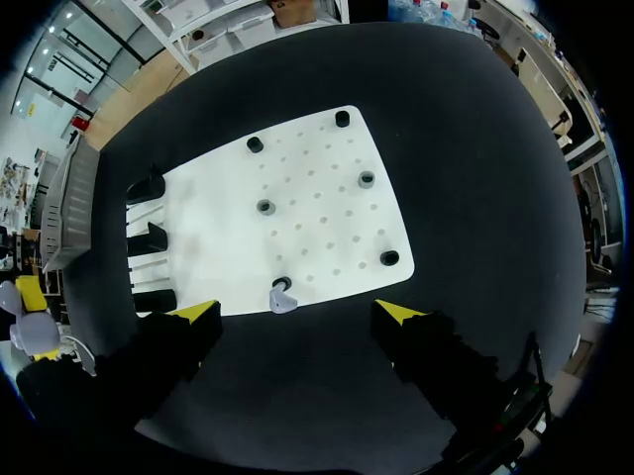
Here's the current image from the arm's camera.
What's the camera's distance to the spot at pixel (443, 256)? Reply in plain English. The depth at the spot at pixel (443, 256) is 14.2 cm.
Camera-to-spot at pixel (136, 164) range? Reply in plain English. In camera coordinates, the spot at pixel (136, 164) has a depth of 22.0 cm.
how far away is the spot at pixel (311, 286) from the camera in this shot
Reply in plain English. The spot at pixel (311, 286) lies at roughly 15.2 cm from the camera.
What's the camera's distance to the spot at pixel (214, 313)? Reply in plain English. The z-distance from the camera to the spot at pixel (214, 313) is 9.3 cm.
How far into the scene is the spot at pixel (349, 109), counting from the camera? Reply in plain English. Measured from the camera, the spot at pixel (349, 109) is 16.6 cm away.
